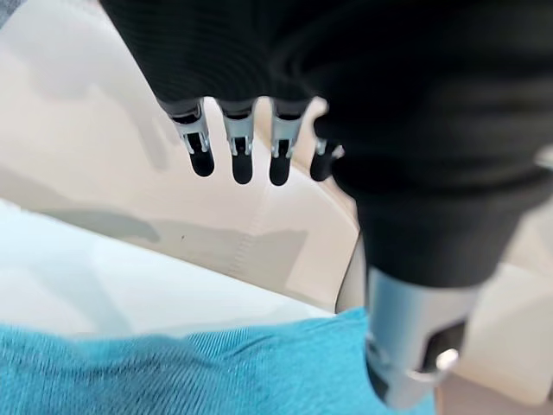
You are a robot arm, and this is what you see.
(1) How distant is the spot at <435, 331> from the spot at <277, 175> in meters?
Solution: 0.139 m
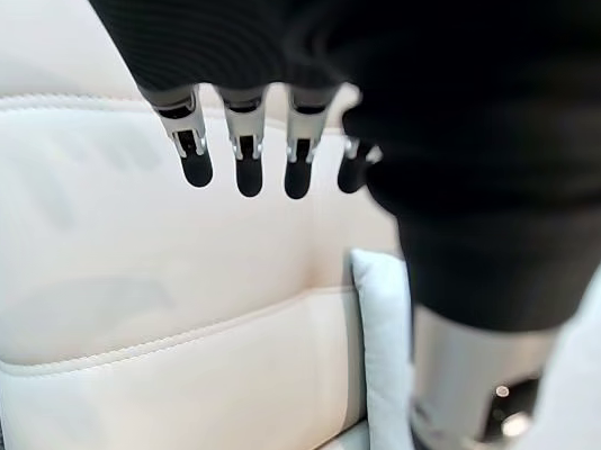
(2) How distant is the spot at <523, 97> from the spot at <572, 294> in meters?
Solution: 0.036 m
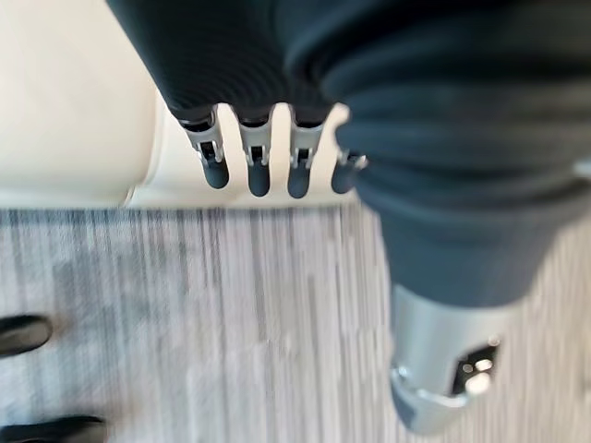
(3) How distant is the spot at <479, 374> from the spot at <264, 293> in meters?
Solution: 0.673 m
